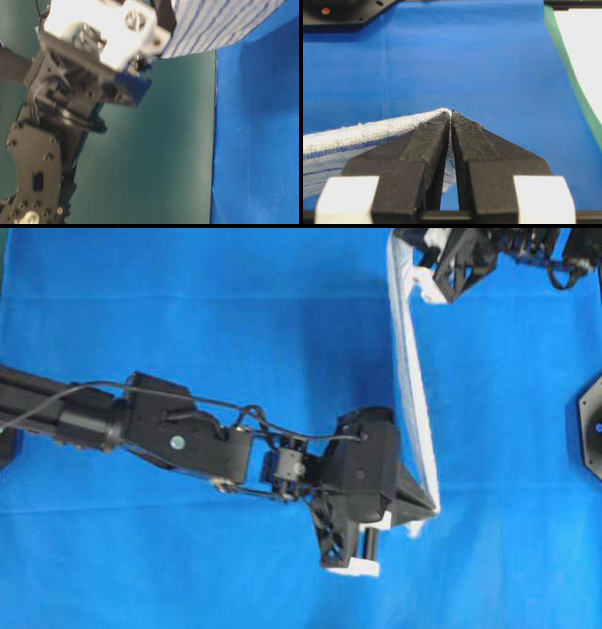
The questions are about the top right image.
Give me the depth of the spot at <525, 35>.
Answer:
About 35.6 centimeters.
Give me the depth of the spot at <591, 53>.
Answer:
About 37.2 centimeters.
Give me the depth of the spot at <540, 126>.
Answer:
About 31.1 centimeters.
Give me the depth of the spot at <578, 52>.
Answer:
About 37.0 centimeters.
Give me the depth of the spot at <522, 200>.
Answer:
About 6.8 centimeters.
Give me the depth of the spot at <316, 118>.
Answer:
About 28.2 centimeters.
